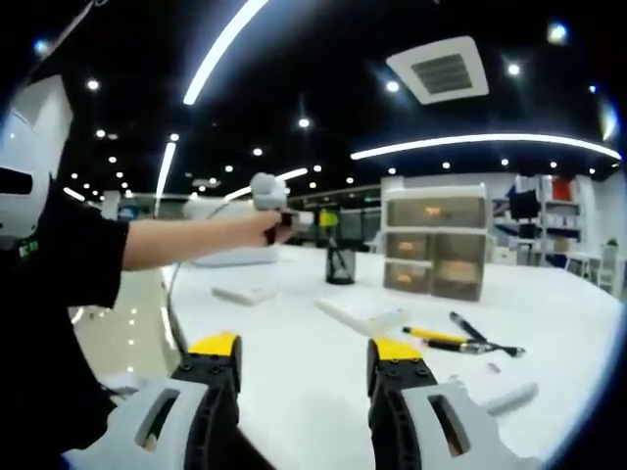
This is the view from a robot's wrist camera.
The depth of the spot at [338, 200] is 5687 mm.
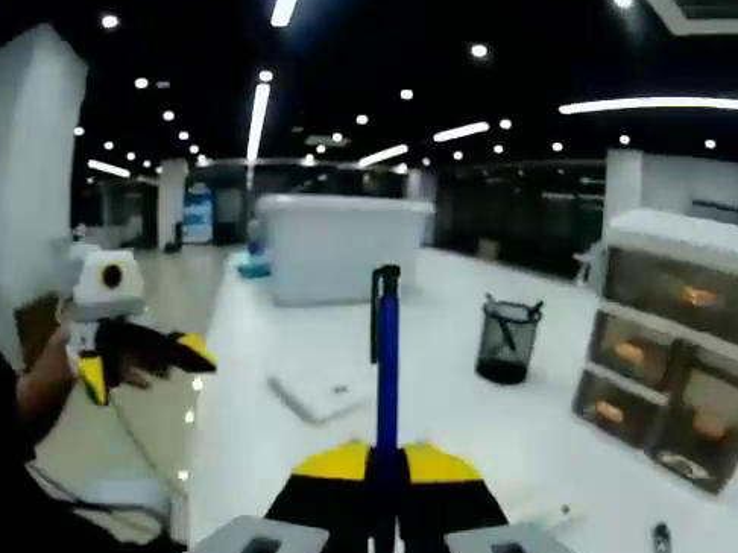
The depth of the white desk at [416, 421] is 318 mm.
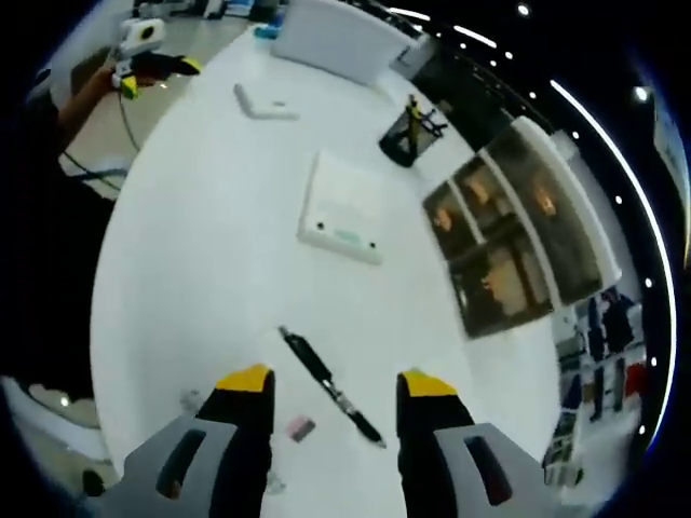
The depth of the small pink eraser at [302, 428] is 136 mm.
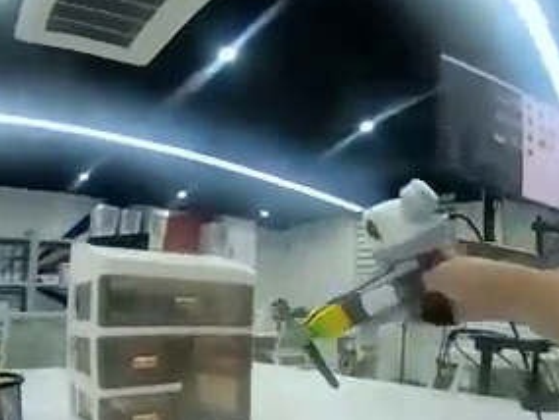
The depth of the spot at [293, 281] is 6190 mm.
